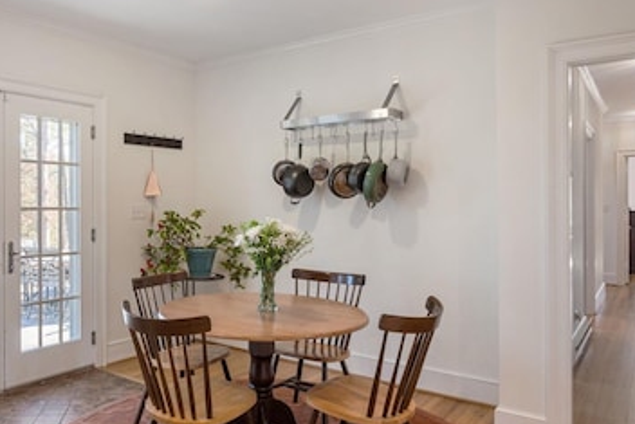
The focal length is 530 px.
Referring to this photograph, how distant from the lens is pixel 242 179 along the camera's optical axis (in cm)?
484

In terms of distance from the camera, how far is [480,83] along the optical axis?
3.76m

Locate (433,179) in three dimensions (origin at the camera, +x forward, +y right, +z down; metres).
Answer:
(3.92, 0.81, -0.23)

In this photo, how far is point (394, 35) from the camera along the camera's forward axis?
4074mm

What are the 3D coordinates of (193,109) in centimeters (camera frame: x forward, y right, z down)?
(512, -124, -102)

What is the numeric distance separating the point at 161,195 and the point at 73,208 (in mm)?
908

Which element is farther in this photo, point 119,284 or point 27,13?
point 119,284

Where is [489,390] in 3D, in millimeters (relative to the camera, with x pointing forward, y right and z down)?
(3723, 1149, 1219)

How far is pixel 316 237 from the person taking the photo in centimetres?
443

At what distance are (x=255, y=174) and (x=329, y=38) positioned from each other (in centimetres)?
132

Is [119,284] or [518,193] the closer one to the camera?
[518,193]

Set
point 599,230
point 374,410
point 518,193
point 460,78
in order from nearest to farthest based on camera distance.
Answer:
point 374,410
point 518,193
point 460,78
point 599,230

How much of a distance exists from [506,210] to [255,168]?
232 cm

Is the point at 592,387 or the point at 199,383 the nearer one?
the point at 199,383

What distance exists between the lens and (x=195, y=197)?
510cm

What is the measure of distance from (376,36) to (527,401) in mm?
2728

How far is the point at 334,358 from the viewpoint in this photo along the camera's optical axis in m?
3.03

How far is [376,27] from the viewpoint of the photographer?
13.6 ft

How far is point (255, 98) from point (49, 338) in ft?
8.75

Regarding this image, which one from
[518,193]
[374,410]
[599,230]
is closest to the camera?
[374,410]

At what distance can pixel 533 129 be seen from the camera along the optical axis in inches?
123

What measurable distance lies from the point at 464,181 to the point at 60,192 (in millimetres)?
3013

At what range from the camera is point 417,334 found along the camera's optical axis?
2.26m
